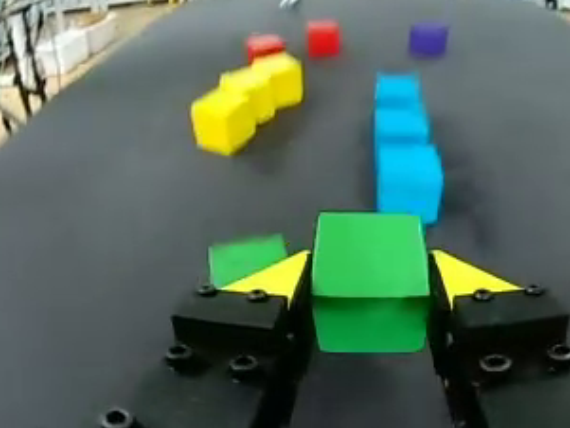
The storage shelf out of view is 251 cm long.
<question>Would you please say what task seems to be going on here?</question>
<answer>A gripper seems to be picking up coloured blocks and sorting them by colour.</answer>
<question>From this vantage point, how far off is the spot at pixel (194, 233)?</question>
<answer>About 8.4 inches from the camera.</answer>
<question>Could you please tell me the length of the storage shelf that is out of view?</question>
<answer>The storage shelf is 251 cm long.</answer>
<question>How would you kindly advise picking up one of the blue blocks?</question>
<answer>Grip it gently by opposite sides.</answer>
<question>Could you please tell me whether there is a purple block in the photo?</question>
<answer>Yes, there is a purple block towards the back of the dark surface.</answer>
